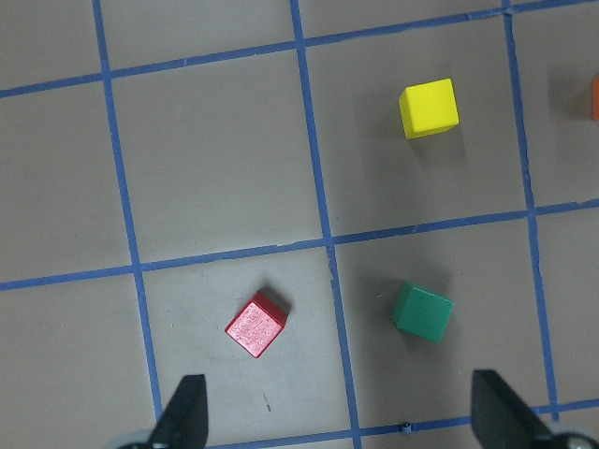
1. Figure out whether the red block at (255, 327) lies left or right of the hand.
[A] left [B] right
[A]
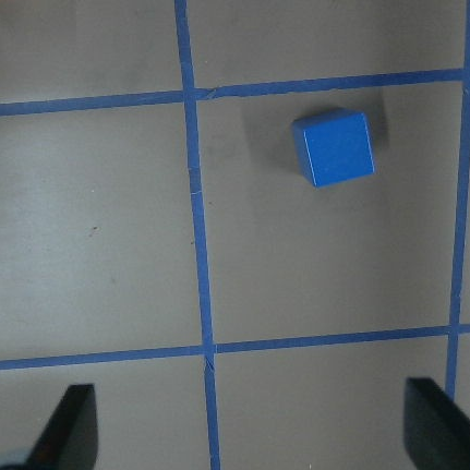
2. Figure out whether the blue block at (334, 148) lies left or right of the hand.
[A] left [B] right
[B]
